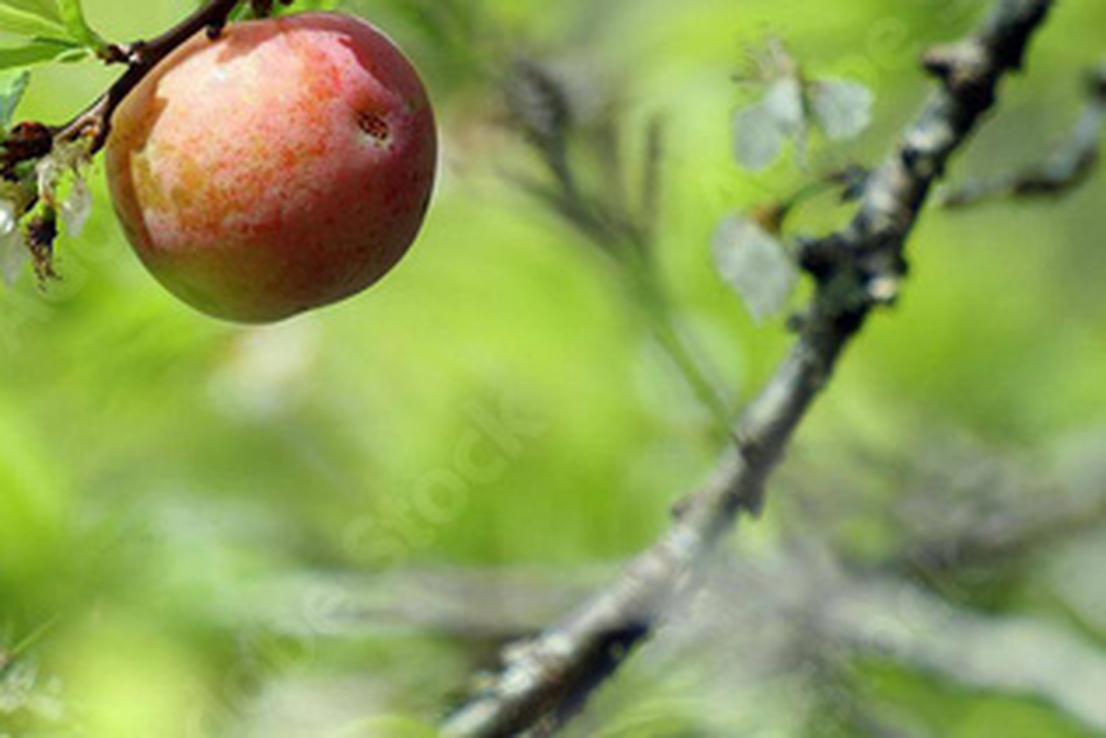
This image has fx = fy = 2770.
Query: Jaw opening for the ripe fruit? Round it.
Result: 0.04 m
